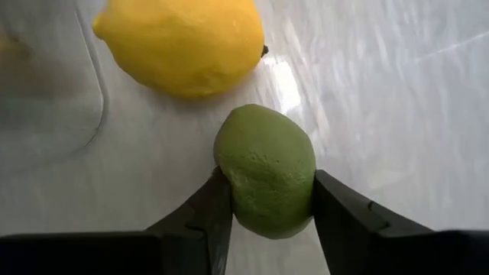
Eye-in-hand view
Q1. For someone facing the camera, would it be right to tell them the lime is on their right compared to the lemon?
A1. no

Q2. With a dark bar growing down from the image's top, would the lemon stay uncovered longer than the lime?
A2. no

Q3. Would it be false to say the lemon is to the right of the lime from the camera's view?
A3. yes

